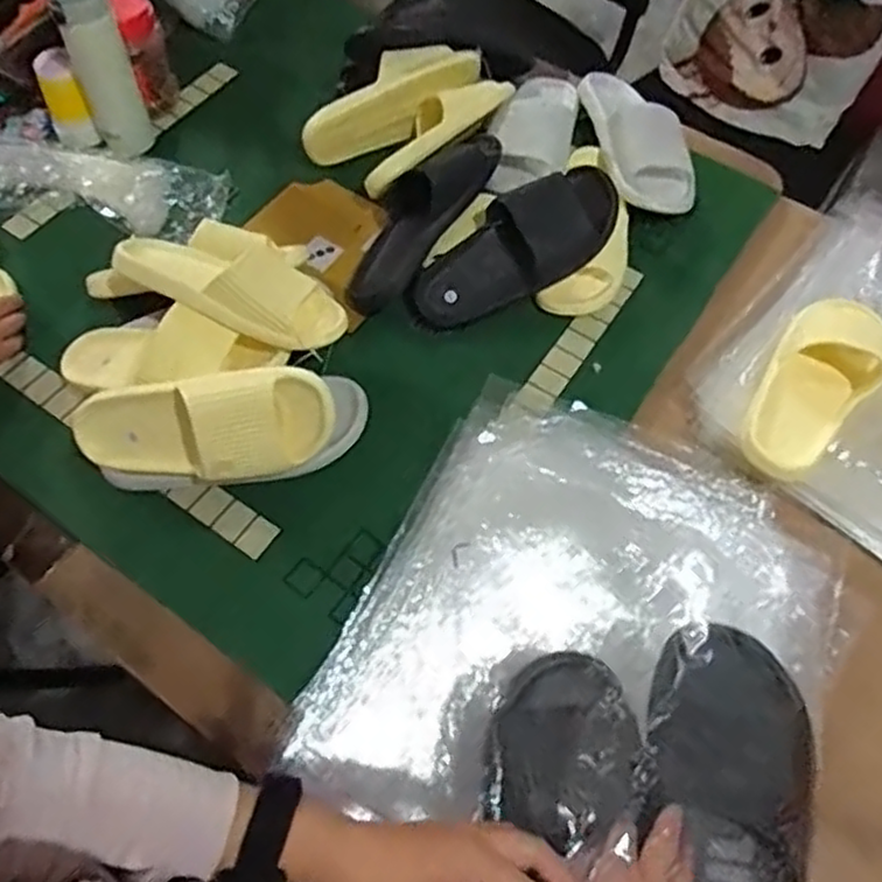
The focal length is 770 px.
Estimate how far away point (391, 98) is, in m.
0.937
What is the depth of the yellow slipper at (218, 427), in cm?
74.1
